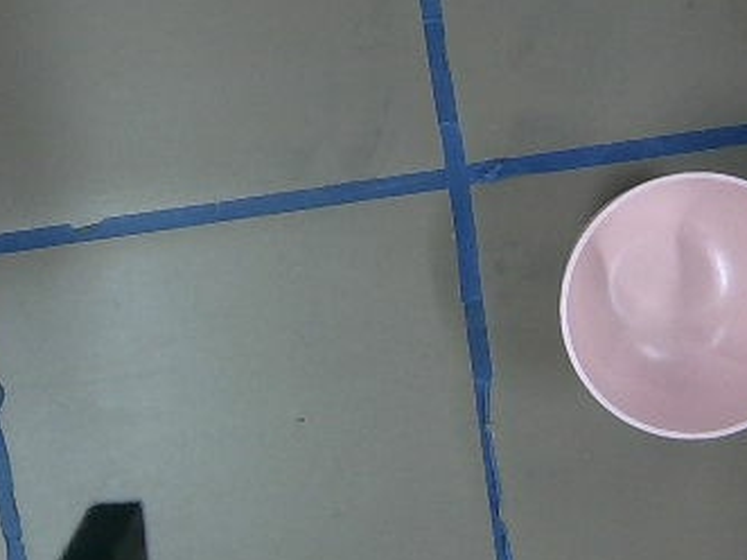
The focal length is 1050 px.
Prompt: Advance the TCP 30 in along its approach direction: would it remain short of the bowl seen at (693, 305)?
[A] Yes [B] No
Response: B

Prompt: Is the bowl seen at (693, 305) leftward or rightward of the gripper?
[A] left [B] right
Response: B

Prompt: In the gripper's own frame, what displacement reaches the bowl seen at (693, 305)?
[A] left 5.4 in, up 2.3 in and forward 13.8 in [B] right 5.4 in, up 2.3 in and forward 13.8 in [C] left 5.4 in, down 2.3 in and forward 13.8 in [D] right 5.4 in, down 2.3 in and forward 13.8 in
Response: D

